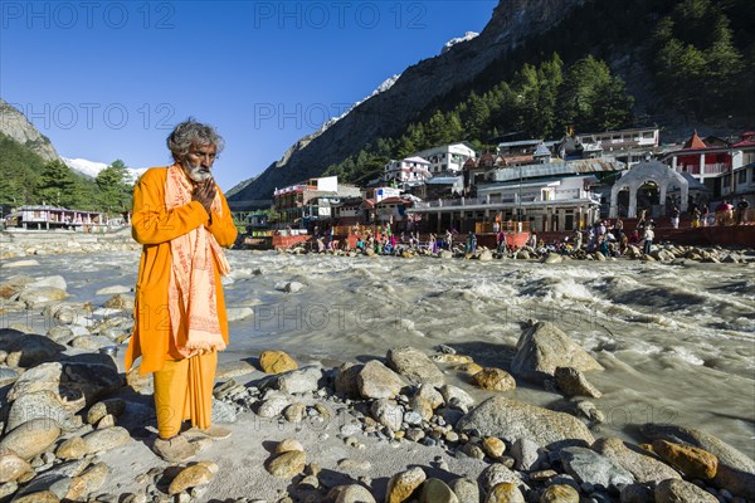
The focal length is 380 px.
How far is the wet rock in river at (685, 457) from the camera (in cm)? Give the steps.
Edge pixels: (652, 449), (718, 465)
Physical size ≈ 41.2 cm
Apparent size = √((718 − 652)² + (465 − 449)²) = 68 px
Depth = focal length × physical size / apparent size = 380 × 41.2 / 68 = 230.2 cm
